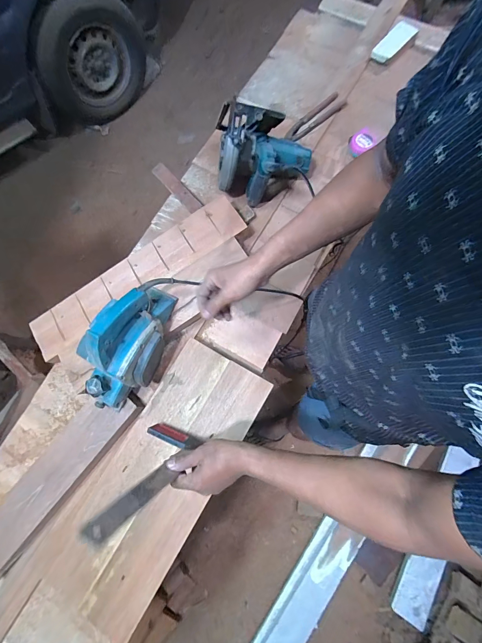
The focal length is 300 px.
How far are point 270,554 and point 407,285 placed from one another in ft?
4.80

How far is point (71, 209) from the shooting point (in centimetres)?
188.6

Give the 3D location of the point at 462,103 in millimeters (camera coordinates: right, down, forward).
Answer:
(163, -160, 223)

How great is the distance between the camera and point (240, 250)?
0.70 meters

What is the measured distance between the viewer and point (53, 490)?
65.3cm

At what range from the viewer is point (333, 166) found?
82.2 cm

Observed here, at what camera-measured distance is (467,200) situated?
0.21 meters

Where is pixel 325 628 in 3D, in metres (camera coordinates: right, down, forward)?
(0.358, 1.295, 1.278)

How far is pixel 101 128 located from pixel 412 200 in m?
2.26

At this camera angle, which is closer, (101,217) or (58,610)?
(58,610)

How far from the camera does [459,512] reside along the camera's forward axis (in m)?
0.26

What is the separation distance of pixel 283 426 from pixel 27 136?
2.21 metres

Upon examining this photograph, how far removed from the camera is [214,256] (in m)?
0.70

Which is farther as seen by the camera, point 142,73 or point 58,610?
point 142,73

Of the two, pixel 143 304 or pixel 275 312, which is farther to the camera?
pixel 275 312

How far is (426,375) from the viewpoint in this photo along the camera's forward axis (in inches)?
9.96

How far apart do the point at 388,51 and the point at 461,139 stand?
97.5cm

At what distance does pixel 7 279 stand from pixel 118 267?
160.3 cm

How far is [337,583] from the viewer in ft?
3.94

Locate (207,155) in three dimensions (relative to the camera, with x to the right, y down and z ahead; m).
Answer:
(-0.095, -0.470, 0.857)

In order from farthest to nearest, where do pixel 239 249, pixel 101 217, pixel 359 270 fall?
pixel 101 217
pixel 239 249
pixel 359 270

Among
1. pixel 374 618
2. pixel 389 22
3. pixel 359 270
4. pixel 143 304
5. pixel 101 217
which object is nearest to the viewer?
pixel 359 270

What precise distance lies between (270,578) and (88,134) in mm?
2591
